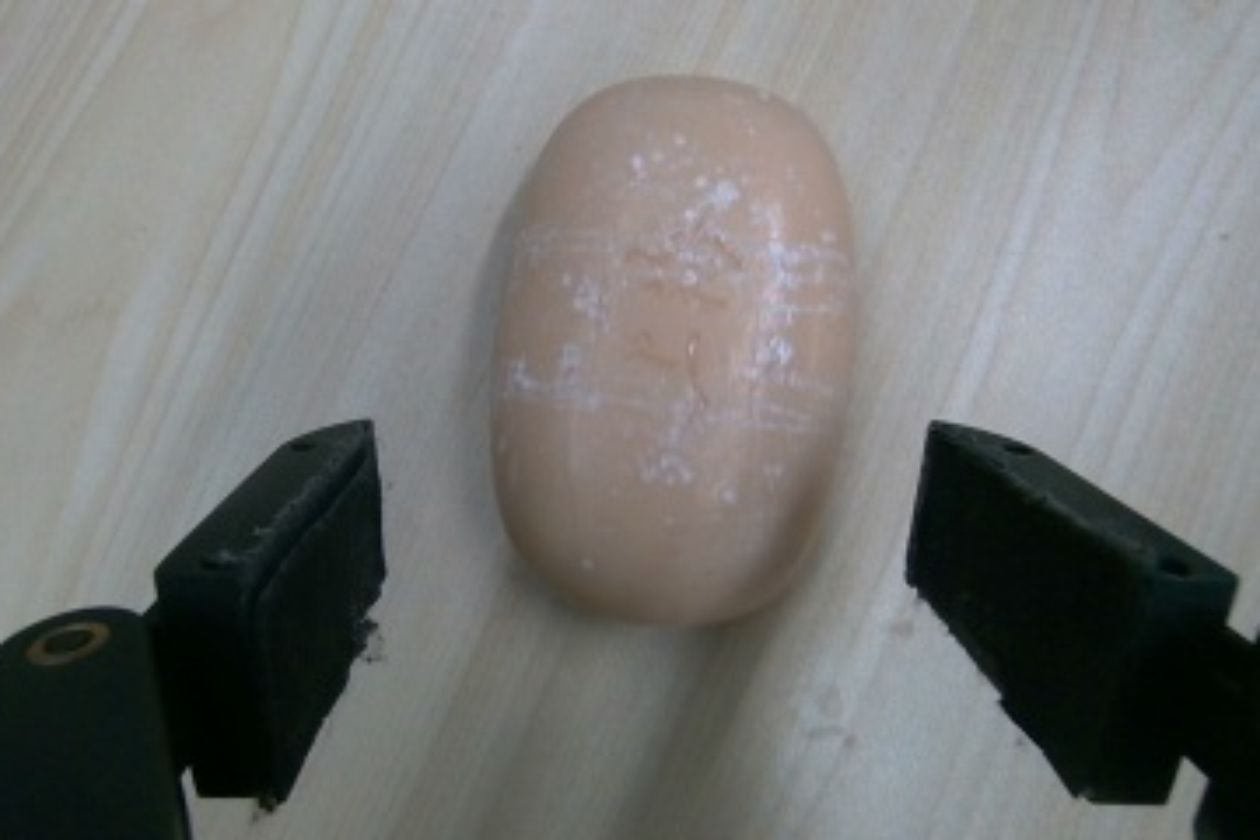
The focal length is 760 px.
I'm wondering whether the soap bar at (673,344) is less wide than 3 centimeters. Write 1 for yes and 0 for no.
0
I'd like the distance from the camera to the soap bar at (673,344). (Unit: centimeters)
I'd say 11.5 centimeters.
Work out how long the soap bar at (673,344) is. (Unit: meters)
I'd guess 0.089 meters.
